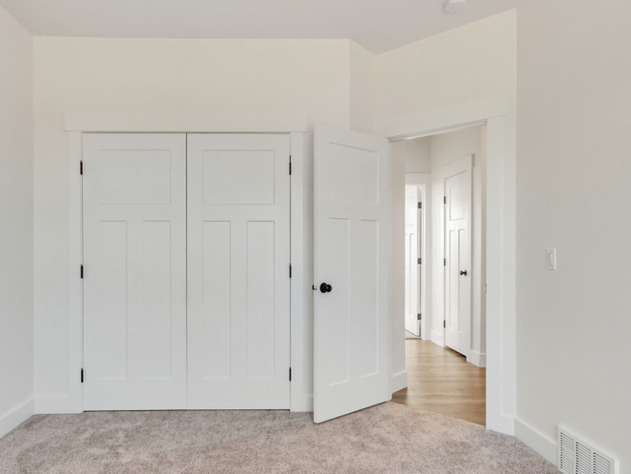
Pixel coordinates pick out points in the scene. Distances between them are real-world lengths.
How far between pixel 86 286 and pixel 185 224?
31.4 inches

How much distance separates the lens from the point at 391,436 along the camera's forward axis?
8.00ft

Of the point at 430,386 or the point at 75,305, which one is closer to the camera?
the point at 75,305

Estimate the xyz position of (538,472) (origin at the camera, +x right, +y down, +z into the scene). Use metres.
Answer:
(1.07, 1.15, 2.12)

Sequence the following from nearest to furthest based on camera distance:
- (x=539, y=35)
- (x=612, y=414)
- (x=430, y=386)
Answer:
(x=612, y=414)
(x=539, y=35)
(x=430, y=386)

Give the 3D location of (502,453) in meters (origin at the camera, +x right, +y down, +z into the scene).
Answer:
(0.98, 1.16, 2.30)

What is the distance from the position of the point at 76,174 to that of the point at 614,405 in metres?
3.18

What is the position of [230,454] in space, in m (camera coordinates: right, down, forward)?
(-0.46, 1.16, 2.13)

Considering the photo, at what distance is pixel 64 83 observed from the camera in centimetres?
268

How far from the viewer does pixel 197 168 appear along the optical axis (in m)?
2.73

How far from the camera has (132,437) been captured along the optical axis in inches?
89.6

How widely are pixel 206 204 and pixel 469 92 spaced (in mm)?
1827

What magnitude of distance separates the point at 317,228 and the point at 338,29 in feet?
4.35

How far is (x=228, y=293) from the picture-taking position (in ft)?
9.05

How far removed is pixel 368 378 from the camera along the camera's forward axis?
9.34 feet

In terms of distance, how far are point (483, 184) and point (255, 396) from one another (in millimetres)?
2831

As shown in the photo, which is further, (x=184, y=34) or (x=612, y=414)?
(x=184, y=34)

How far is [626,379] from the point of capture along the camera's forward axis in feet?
6.09

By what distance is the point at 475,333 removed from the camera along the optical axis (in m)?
4.17

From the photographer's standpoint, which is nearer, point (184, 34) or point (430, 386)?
point (184, 34)

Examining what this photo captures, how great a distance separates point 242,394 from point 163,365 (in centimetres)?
57

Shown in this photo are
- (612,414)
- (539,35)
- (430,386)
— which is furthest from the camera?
(430,386)

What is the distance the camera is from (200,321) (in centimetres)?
273
